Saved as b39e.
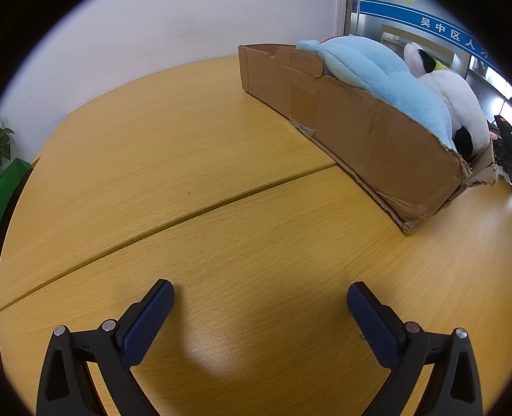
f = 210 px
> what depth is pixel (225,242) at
~13.7 cm
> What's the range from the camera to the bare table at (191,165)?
~18.8 cm
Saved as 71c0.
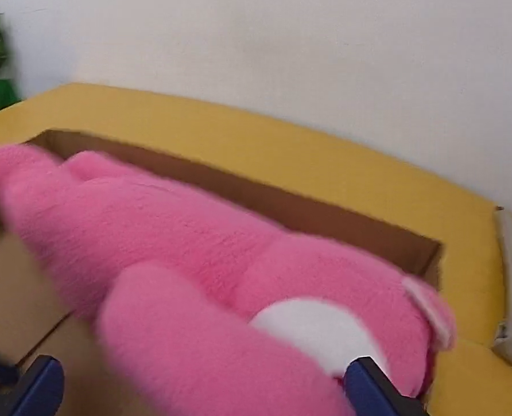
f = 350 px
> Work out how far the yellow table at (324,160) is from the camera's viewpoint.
~59.8 cm
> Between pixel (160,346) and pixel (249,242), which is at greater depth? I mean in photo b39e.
pixel (249,242)
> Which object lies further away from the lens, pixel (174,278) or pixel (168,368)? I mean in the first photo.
pixel (174,278)
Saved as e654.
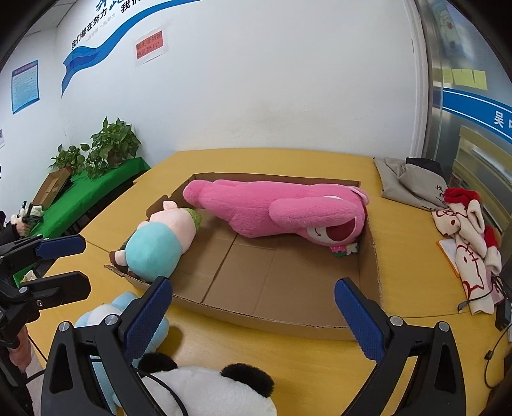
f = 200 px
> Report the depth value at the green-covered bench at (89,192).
~86.5 cm
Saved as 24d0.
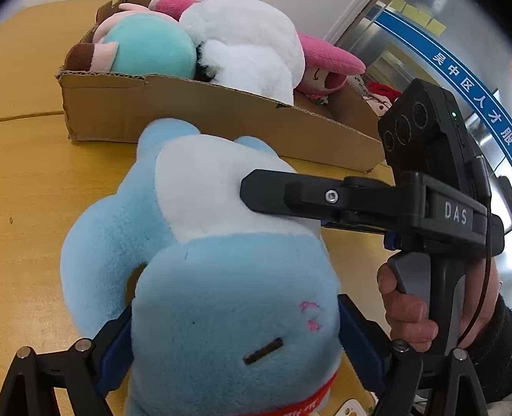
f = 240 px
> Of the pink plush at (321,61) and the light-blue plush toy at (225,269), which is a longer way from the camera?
the pink plush
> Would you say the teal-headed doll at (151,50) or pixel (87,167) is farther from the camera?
pixel (87,167)
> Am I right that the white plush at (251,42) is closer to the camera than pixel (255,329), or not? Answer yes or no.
no
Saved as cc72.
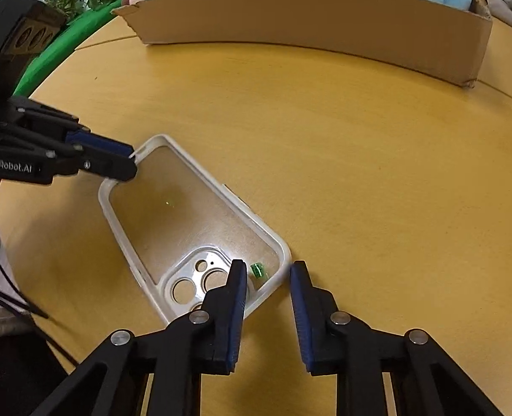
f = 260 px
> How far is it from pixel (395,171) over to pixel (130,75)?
~32.5 cm
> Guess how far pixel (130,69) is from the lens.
~29.2 cm
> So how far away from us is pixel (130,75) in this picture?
~28.1 cm
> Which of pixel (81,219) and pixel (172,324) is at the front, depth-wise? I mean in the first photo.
pixel (172,324)
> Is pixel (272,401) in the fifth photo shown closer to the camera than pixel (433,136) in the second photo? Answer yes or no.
yes
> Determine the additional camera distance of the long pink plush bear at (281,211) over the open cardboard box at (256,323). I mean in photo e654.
~8.1 cm
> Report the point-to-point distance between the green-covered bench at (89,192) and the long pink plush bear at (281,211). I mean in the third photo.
~116.9 cm
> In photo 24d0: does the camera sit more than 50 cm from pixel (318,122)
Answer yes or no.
no
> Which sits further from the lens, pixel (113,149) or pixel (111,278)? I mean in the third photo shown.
pixel (113,149)
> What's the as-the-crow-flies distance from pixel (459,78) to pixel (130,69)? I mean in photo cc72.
~38.7 cm
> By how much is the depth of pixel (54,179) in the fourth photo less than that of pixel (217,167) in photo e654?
63.8 cm
